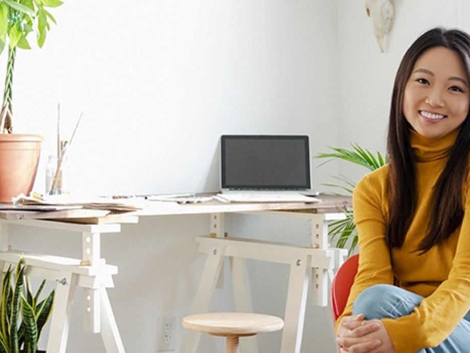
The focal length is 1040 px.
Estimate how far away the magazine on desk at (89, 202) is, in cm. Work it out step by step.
Edge pixels: (14, 197), (147, 205)
Physical size ≈ 35.7 cm
Size in the image = √((147 − 14)² + (205 − 197)²) = 133 px
Distance from the camera = focal length × physical size / size in the image = 1040 × 35.7 / 133 = 279.2 cm
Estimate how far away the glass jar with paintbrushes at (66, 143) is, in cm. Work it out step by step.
Edge pixels: (61, 103), (50, 195)
Physical size ≈ 27.2 cm
Size in the image = √((61 − 50)² + (195 − 103)²) = 93 px
Distance from the camera = focal length × physical size / size in the image = 1040 × 27.2 / 93 = 304.2 cm
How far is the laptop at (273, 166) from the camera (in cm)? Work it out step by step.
Edge pixels: (219, 166), (310, 166)
Physical size ≈ 31.4 cm
Size in the image = 310 − 219 = 91 px
Distance from the camera = focal length × physical size / size in the image = 1040 × 31.4 / 91 = 358.9 cm
